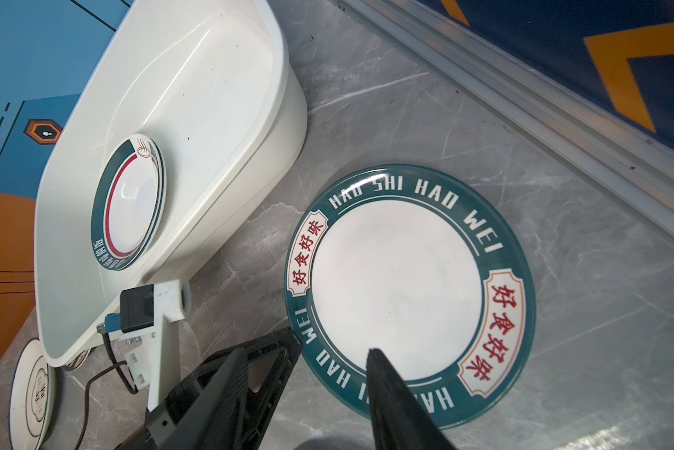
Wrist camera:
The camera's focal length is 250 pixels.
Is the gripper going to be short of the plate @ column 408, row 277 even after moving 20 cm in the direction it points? No.
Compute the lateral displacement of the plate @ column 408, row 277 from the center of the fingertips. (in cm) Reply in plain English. To line the gripper up with the plate @ column 408, row 277, it needs to move 8.4 cm to the right.
